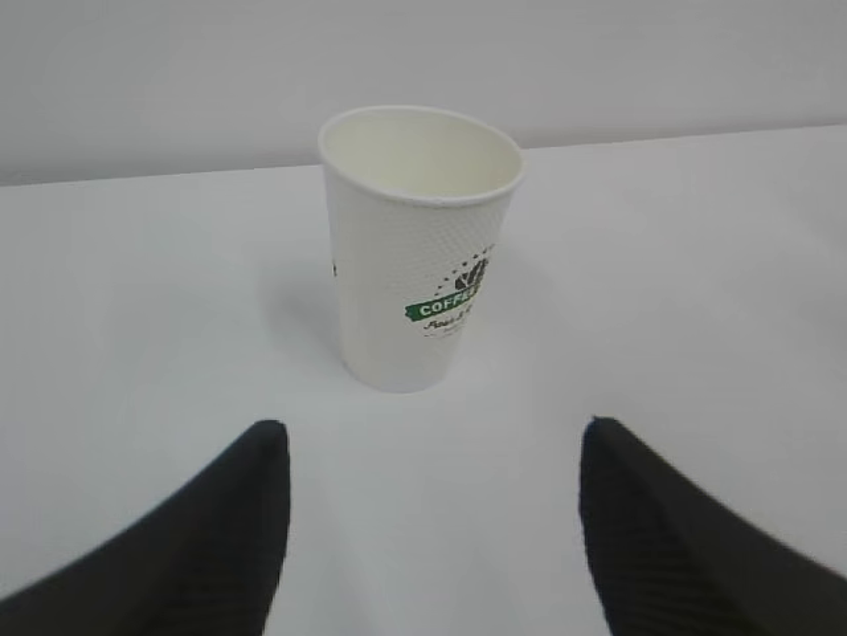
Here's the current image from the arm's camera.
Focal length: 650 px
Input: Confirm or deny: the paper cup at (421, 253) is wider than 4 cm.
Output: yep
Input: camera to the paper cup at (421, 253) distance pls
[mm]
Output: In camera coordinates, the paper cup at (421, 253) has a depth of 256 mm.
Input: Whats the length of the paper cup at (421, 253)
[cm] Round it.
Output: At full length, the paper cup at (421, 253) measures close to 13 cm.
